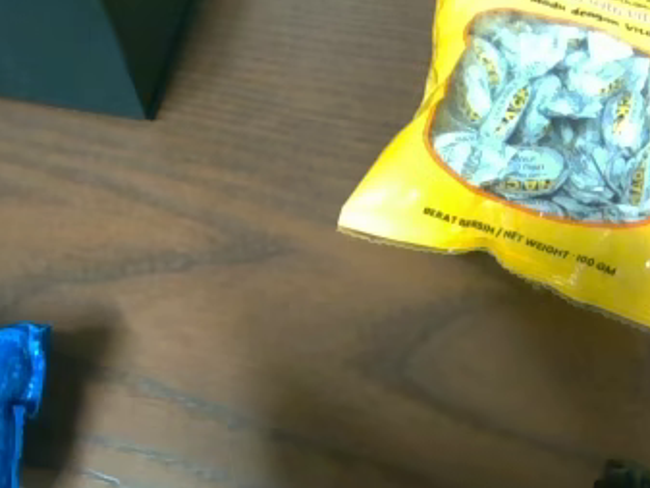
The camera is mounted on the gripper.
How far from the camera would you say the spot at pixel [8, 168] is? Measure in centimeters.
It's 23.6 centimeters away.
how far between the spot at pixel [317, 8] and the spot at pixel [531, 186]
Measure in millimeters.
My estimate is 128 millimeters.
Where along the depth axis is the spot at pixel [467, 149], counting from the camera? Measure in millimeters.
It's about 209 millimeters away.
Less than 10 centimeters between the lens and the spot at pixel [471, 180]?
no
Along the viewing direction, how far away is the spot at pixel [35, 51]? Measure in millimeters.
Roughly 218 millimeters from the viewpoint.
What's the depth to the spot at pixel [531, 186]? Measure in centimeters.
Depth: 20.5 centimeters.
